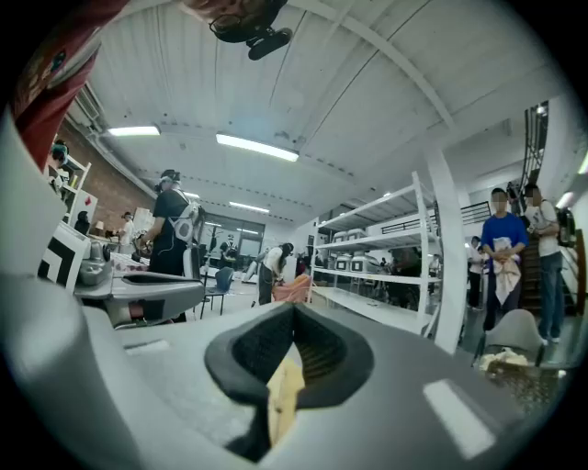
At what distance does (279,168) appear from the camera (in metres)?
2.70

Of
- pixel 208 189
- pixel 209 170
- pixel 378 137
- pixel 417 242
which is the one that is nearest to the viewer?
pixel 417 242

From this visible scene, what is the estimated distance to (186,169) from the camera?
2744mm

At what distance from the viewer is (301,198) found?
154.41 inches

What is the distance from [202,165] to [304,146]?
235.8cm

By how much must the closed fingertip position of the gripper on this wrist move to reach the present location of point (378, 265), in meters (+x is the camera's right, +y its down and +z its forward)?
(1.159, 0.391, 1.606)

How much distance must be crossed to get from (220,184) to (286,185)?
1.85 metres

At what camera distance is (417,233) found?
99.7 centimetres

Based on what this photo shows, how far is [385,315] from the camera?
119.0 cm

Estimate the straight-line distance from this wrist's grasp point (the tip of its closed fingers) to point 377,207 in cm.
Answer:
189.9

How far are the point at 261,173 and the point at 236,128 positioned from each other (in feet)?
3.90

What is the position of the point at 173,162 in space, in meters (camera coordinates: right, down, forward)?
(-2.866, -1.696, 2.412)

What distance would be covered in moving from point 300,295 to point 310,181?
2.46 metres

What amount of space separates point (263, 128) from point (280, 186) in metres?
1.70

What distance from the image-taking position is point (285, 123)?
5.504 feet

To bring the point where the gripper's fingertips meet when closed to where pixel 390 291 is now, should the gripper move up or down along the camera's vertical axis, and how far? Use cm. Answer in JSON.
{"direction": "down", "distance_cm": 80.3}

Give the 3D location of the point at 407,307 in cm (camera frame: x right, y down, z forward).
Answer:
(156.8, 102.2, 146.7)

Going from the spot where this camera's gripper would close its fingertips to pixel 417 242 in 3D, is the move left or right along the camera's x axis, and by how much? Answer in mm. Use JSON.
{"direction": "right", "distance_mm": 1536}

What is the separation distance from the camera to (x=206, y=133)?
71.15 inches

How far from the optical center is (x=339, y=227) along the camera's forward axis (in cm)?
260.9

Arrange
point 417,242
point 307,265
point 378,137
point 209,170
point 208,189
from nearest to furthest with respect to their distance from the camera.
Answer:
point 417,242 → point 378,137 → point 209,170 → point 208,189 → point 307,265

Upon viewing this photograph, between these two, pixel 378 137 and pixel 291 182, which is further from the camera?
pixel 291 182

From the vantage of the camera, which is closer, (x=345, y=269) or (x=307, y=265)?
(x=345, y=269)

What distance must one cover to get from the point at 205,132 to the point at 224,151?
1.670 ft

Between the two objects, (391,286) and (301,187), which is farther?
(301,187)

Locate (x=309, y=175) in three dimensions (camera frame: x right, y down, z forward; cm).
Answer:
(31.6, -126.0, 285.8)

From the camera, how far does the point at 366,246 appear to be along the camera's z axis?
189.7 cm
